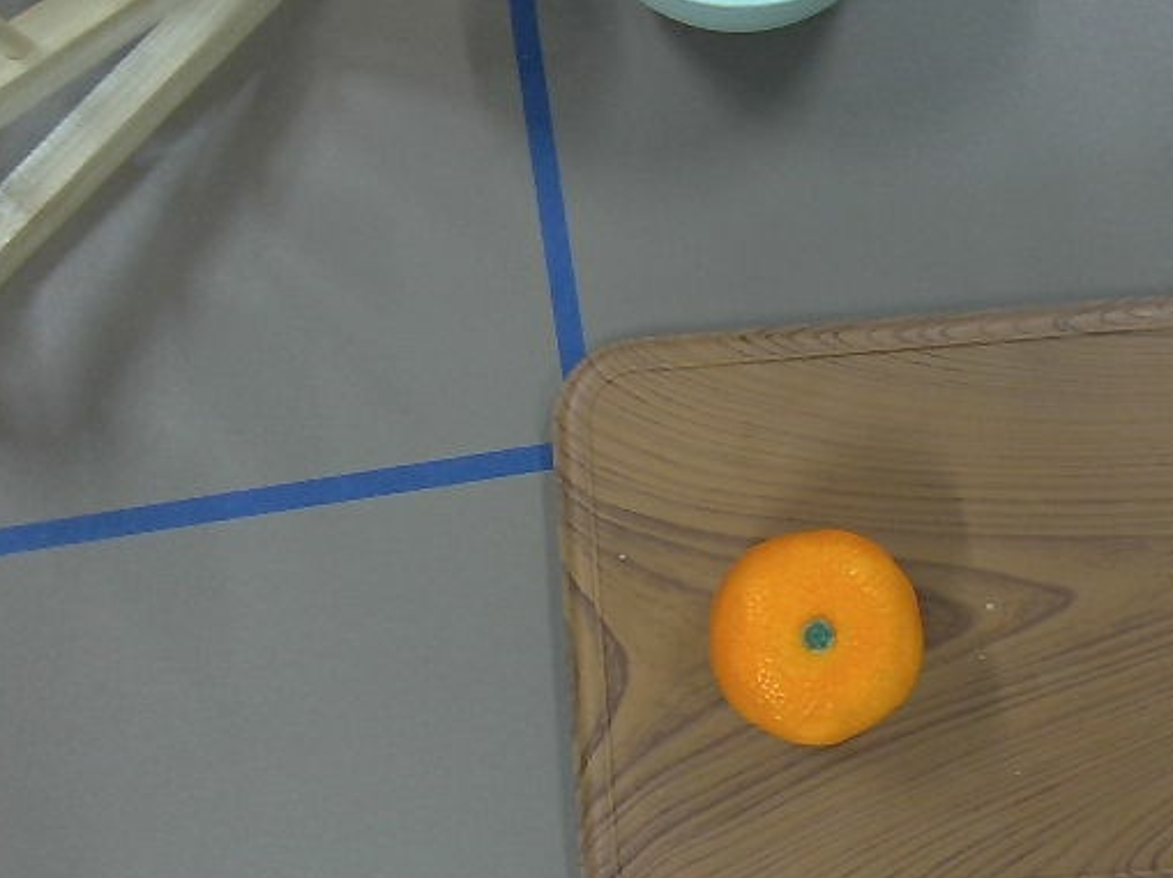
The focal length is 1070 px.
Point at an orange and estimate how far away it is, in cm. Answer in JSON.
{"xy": [814, 618], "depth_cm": 33.2}
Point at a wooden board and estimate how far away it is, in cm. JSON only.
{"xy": [1128, 496], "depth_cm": 39.2}
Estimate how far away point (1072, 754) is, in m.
0.38
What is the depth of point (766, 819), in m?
0.38
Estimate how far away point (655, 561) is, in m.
0.39
